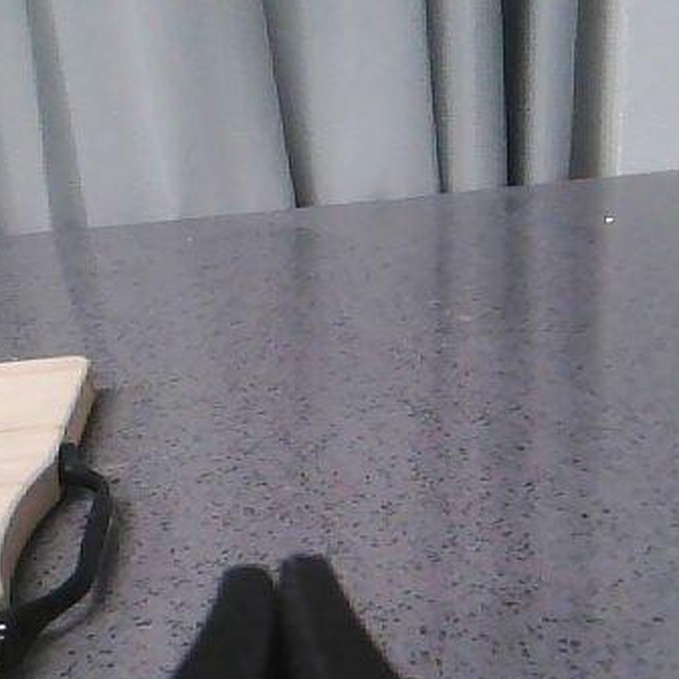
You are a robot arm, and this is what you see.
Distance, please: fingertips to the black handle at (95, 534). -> 20.1 cm
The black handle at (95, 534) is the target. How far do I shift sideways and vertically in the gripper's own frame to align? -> 5.7 cm left, 8.7 cm down
